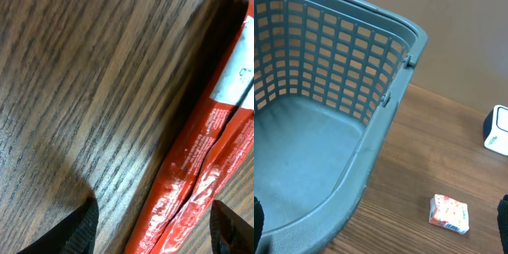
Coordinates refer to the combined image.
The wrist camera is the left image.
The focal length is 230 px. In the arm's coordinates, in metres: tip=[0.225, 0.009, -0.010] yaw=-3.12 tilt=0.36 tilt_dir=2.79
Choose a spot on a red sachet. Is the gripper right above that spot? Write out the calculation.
Red sachet: pixel (225, 134)
Where the gripper would land: (152, 210)
Gap right in the picture ≈ 0.025 m
Gap up in the picture ≈ 0.035 m
Picture right, in the arm's axes = (cos(yaw), sin(yaw)) = (cos(-3.12), sin(-3.12)) = (-1.000, -0.022)
Picture up, in the arm's axes = (-sin(yaw), cos(yaw)) = (0.022, -1.000)
Move = gap right * picture right + gap up * picture up = 0.025 * (-1.000, -0.022) + 0.035 * (0.022, -1.000) = (-0.024, -0.036) m
Goal = tip + move = (0.225, 0.009) + (-0.024, -0.036) = (0.201, -0.027) m
Distance to move = sqrt((-0.024)^2 + (-0.036)^2) = 0.043 m
Lined up (within 0.02 m)? 0.043 >= 0.02, so no
